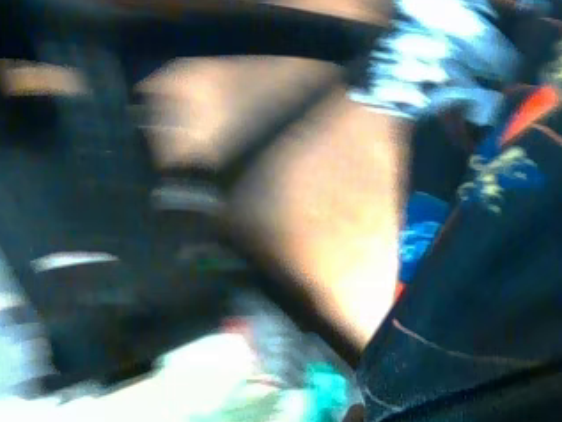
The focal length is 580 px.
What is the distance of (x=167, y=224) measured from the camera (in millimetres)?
133

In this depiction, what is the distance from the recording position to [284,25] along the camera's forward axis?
0.130 metres

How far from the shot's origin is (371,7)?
0.281 meters

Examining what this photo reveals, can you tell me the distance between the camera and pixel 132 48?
0.111 meters

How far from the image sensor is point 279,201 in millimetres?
416

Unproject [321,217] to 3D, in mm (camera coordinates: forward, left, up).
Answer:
(372, -27, -4)

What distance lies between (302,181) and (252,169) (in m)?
0.235

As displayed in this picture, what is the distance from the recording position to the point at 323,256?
0.383m

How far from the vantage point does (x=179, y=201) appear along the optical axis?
0.436ft

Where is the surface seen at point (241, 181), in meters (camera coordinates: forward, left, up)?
(0.146, 0.009, 0.007)

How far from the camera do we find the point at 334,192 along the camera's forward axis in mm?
352

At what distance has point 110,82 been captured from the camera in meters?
0.113

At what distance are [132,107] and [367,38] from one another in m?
0.063

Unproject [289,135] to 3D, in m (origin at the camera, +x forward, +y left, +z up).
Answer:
(0.153, -0.003, 0.020)

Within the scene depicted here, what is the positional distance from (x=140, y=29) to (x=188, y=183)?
0.118 ft

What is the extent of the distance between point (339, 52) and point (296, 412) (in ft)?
1.054

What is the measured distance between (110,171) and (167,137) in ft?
0.043
